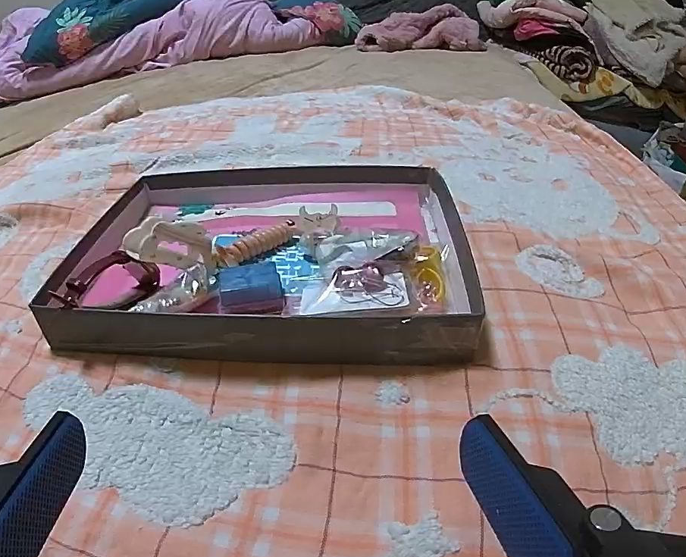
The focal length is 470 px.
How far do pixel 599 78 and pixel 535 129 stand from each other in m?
1.046

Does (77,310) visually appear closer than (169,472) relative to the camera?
No

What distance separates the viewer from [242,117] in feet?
2.450

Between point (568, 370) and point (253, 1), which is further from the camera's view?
point (253, 1)

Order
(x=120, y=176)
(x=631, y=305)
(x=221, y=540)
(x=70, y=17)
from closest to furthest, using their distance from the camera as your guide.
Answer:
(x=221, y=540), (x=631, y=305), (x=120, y=176), (x=70, y=17)

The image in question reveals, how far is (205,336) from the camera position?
271 mm

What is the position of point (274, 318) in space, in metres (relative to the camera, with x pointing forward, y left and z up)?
(0.261, 0.038, -0.023)

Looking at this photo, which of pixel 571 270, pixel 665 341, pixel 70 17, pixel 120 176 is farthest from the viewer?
pixel 70 17

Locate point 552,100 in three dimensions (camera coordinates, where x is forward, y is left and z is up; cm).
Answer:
(87.3, -45.8, 37.5)

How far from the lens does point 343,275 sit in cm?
31.1

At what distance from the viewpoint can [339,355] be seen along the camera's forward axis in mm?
278

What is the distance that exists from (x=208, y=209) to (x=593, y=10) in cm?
173.4

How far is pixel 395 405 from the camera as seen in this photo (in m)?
0.259

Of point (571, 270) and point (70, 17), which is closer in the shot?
point (571, 270)

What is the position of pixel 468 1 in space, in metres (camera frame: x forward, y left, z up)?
(1.759, -0.599, 1.217)

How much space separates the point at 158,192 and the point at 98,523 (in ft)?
1.160

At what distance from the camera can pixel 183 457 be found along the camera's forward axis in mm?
232

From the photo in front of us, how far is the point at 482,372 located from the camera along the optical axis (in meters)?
0.273

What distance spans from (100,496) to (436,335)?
20.9 centimetres

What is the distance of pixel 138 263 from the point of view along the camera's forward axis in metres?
0.331

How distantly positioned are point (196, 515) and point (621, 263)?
38.0 cm

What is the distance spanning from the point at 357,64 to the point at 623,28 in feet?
3.437

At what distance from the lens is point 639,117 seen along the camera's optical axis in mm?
1376
